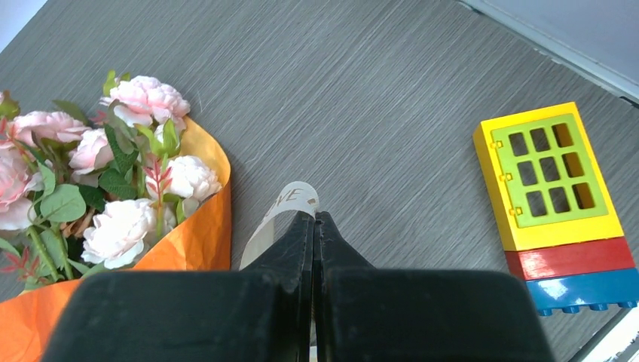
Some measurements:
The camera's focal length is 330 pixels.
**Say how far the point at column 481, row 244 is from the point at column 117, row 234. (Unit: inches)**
11.2

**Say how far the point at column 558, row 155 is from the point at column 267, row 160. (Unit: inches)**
9.3

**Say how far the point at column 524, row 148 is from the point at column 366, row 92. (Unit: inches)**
5.5

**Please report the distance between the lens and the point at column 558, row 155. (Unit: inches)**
8.7

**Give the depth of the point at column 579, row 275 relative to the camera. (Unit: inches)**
8.2

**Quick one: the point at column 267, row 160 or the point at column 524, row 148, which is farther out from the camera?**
point at column 267, row 160

